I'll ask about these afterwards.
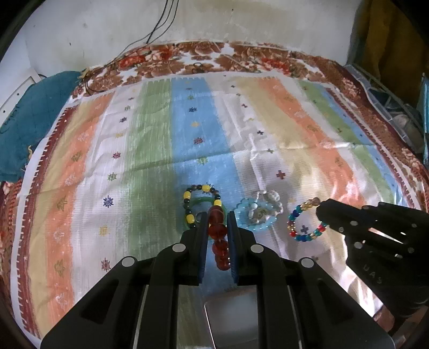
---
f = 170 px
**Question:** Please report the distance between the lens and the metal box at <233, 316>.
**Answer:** 0.166 m.

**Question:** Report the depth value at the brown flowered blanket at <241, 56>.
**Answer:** 0.605 m.

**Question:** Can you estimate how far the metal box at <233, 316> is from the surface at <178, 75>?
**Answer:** 0.692 m.

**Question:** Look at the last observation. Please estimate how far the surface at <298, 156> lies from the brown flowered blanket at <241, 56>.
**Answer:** 0.588 m.

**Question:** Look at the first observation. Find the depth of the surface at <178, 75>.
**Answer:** 0.520 m.

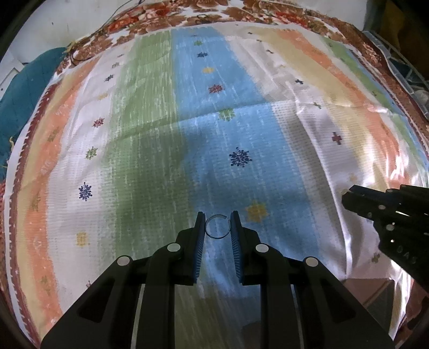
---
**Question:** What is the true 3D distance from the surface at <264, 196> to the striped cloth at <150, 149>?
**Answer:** 0.131 m.

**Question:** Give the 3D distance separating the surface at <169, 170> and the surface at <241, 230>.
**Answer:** 0.102 m.

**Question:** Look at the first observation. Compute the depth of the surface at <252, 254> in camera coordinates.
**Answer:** 0.072 m.

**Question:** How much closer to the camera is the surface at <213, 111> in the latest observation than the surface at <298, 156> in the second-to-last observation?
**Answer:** 0.135 m.

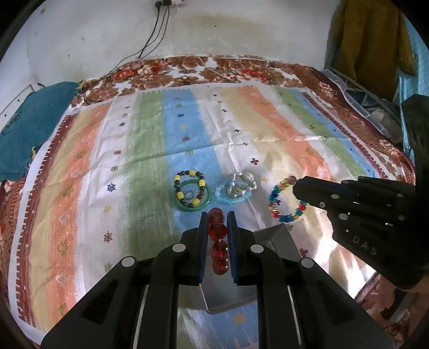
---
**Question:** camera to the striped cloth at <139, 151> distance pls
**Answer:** 0.375 m.

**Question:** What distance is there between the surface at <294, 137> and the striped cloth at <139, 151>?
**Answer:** 0.439 m.

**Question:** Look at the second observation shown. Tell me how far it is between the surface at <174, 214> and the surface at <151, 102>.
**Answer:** 0.160 m.

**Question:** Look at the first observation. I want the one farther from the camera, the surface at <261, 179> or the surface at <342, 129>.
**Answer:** The surface at <342, 129>.

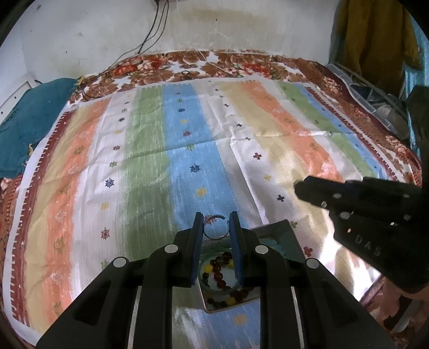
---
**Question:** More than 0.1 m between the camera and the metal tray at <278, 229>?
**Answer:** Yes.

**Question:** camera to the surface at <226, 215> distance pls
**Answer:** 0.282 m.

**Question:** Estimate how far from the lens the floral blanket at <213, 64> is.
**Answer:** 0.710 m.

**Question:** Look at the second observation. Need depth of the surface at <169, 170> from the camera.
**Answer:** 0.164 m.

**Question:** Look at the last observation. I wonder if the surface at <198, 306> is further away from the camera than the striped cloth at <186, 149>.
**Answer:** No.

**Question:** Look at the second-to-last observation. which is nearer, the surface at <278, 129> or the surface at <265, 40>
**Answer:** The surface at <278, 129>.

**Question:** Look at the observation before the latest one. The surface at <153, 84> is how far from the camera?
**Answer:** 0.616 m.

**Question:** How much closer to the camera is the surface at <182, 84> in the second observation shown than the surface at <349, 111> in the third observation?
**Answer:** 0.499 m.

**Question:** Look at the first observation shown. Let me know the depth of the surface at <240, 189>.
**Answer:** 0.282 m.

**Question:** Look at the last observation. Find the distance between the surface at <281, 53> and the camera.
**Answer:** 0.825 m.

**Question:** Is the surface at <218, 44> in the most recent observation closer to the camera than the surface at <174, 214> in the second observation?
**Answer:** No.

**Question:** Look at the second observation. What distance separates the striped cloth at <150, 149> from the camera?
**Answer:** 0.173 m.

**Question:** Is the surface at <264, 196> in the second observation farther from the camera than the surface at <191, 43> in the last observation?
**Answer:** No.

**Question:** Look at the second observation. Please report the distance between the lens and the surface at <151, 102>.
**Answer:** 0.201 m.

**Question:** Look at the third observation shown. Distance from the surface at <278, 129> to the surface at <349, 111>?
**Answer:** 0.722 m.

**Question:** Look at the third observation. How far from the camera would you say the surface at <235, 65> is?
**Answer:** 0.737 m.

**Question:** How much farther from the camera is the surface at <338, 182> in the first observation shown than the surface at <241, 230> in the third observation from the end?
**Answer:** 0.207 m.

